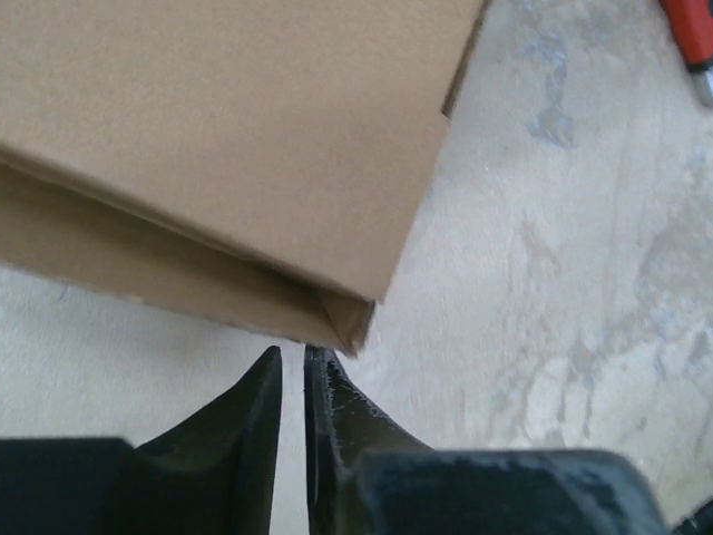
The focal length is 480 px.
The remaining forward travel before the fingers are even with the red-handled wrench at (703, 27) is 19.2 cm.
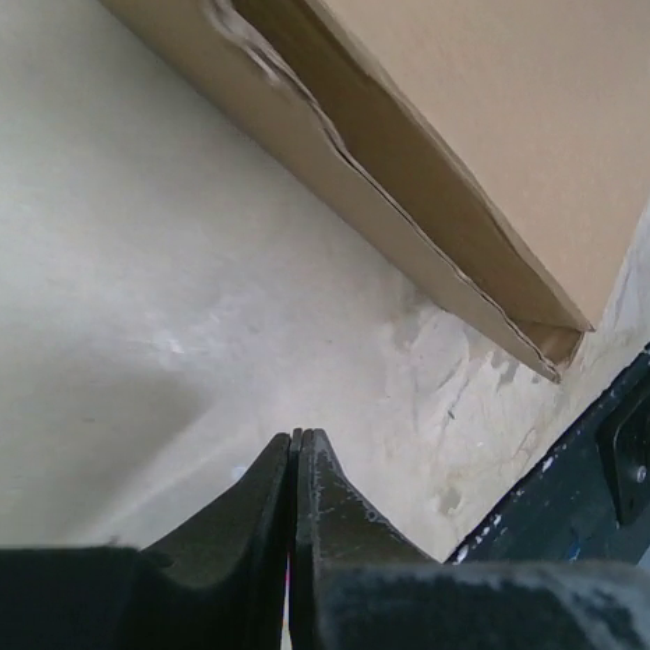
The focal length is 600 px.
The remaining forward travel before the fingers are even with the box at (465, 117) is 3.9 cm.
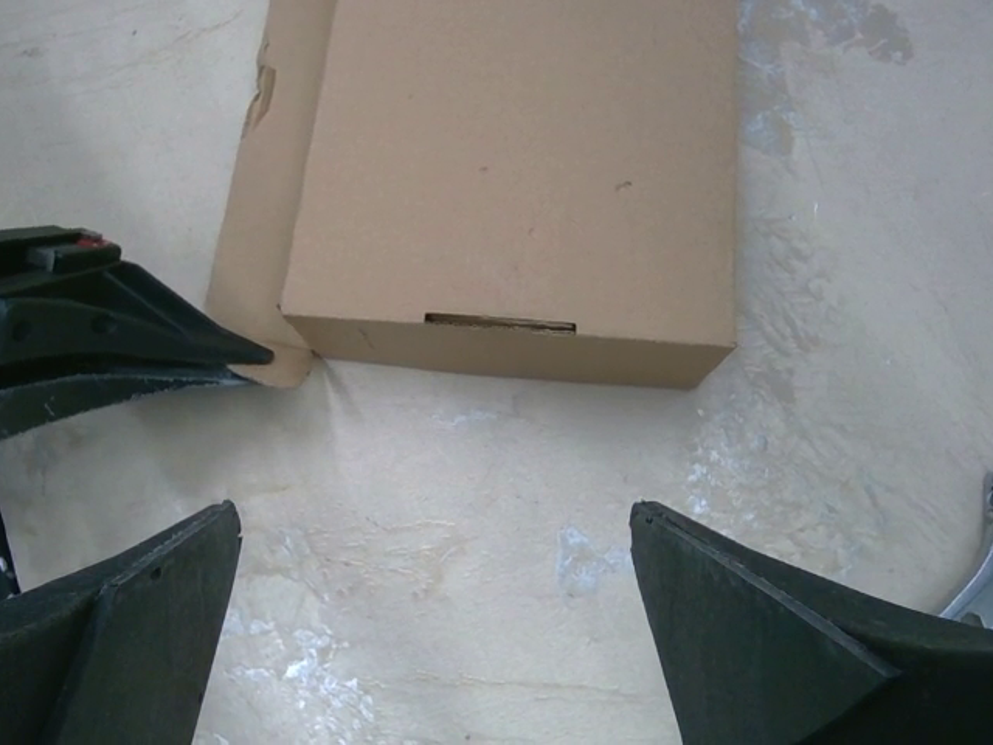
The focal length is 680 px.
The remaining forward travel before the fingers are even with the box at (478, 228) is 15.3 cm.
